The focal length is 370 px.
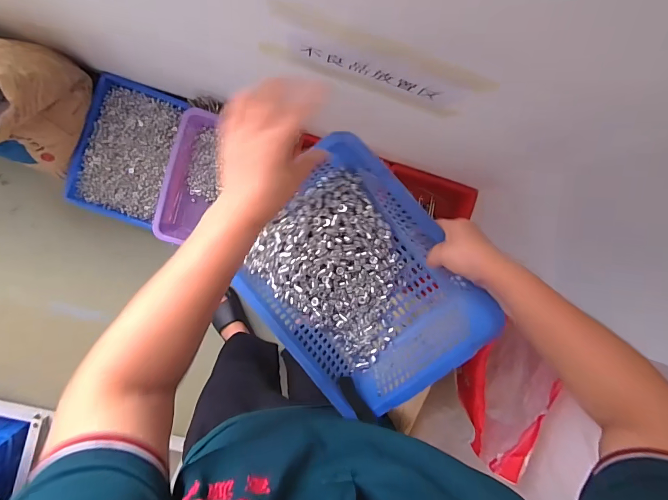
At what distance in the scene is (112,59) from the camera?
94.5 cm

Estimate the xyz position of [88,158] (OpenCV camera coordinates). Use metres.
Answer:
(-0.714, -0.266, 1.082)

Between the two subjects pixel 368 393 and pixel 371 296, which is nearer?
pixel 368 393

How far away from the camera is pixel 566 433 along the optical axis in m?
0.710

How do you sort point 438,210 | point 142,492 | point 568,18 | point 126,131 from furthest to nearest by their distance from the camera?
point 438,210, point 126,131, point 568,18, point 142,492

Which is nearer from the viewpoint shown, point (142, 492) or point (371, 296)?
point (142, 492)

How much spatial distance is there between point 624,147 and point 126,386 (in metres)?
0.711

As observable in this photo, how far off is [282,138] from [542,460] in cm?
81.4

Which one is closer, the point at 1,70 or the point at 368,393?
the point at 368,393

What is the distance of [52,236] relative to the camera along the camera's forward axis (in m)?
1.137

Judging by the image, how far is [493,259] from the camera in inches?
17.90

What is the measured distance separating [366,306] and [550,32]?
57.4cm

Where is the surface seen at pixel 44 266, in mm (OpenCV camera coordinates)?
(-880, 51, 1131)

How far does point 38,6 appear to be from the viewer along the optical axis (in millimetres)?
846

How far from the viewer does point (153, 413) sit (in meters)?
0.318

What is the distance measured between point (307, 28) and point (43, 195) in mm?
1011

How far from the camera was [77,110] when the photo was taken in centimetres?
98.9

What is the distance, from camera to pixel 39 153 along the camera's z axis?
102.3 centimetres

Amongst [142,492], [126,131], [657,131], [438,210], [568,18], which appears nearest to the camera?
[142,492]

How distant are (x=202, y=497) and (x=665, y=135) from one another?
2.173 ft

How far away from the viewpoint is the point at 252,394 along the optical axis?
677 mm

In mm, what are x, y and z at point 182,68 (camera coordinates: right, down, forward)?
(-391, -471, 963)

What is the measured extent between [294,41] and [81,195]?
0.862m
